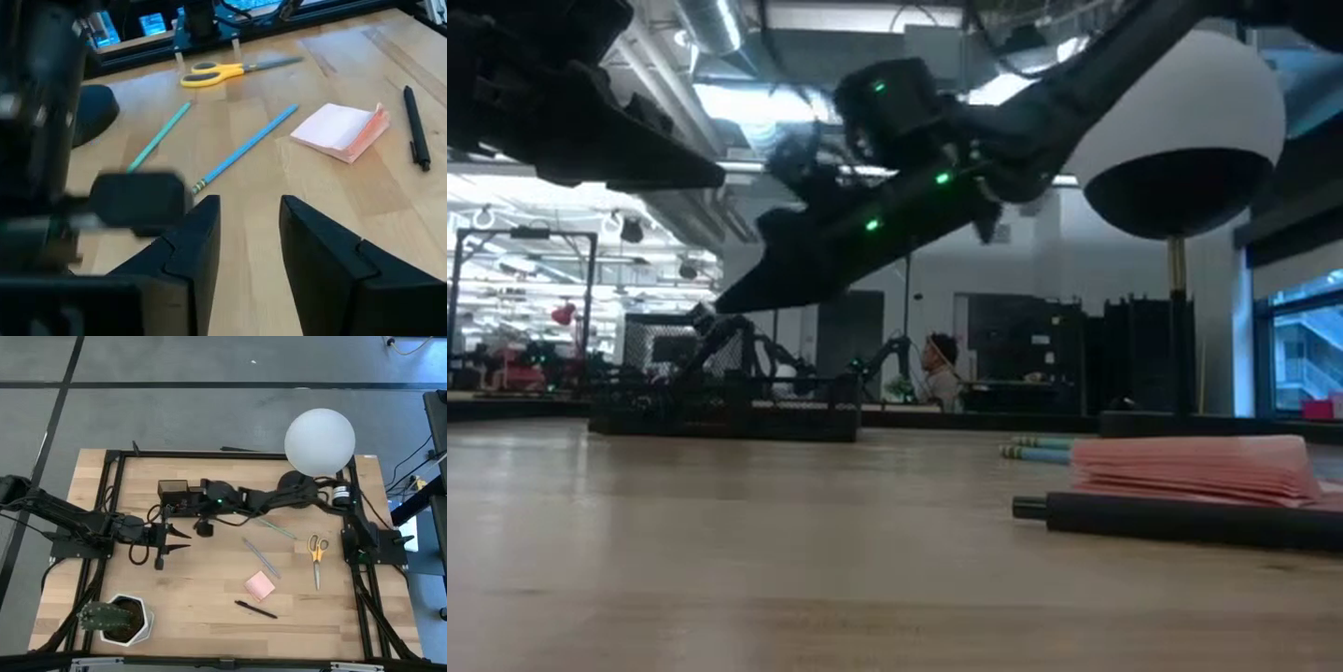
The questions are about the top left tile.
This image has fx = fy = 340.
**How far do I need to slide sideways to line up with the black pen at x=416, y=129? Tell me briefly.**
It's 18.7 cm to the right.

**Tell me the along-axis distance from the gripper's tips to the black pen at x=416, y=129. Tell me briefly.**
22.9 cm more.

